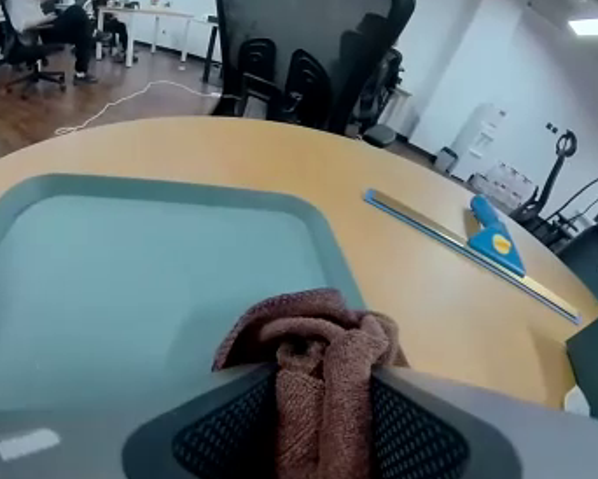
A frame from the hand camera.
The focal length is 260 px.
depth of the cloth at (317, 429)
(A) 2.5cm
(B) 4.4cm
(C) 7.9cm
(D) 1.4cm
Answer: C
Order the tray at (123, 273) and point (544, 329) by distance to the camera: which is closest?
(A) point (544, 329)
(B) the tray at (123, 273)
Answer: B
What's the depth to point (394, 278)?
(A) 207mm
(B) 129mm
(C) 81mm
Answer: A
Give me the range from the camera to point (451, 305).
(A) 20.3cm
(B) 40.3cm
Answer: A
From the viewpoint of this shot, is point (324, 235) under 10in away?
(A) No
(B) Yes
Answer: B
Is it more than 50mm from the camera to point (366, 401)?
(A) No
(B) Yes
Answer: B
